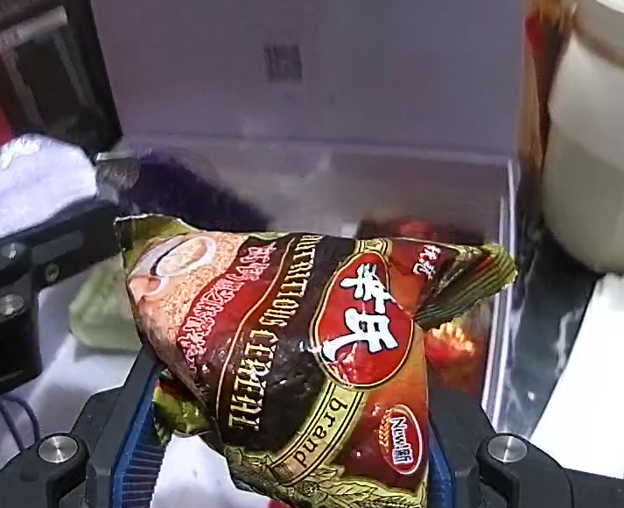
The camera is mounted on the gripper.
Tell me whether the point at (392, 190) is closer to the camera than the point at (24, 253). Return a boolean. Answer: False
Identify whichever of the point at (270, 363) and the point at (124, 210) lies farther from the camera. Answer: My answer is the point at (124, 210).
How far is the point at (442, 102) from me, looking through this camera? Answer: That's 230mm.
